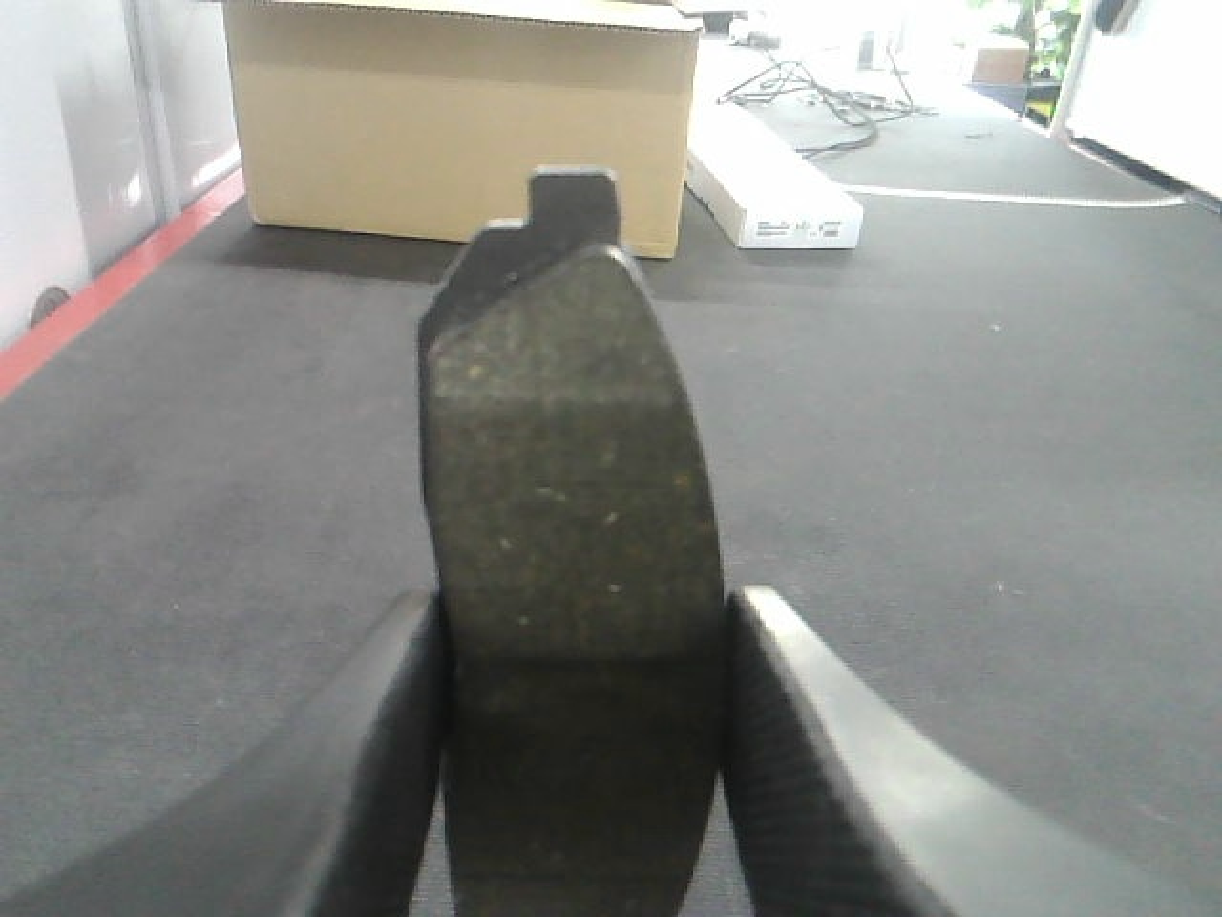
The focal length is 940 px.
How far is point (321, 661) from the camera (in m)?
0.456
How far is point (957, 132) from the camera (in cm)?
170.1
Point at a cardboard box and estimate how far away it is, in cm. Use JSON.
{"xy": [459, 125], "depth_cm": 93.9}
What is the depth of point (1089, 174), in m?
1.465
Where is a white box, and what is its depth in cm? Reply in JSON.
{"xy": [774, 191], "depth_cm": 109.2}
